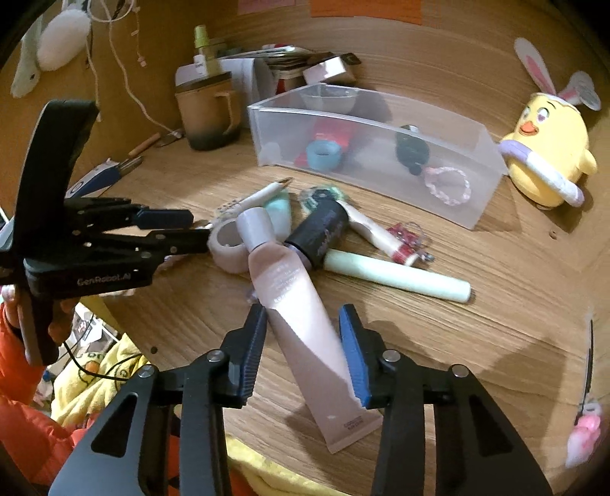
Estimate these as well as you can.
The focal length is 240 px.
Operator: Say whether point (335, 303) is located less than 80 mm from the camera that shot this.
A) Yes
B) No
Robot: B
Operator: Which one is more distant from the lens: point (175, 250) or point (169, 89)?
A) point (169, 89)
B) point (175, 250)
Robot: A
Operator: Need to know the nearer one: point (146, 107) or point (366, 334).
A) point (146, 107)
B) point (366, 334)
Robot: B
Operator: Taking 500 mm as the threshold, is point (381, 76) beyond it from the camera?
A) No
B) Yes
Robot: A
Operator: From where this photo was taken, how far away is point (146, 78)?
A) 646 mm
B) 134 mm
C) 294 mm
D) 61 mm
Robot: C
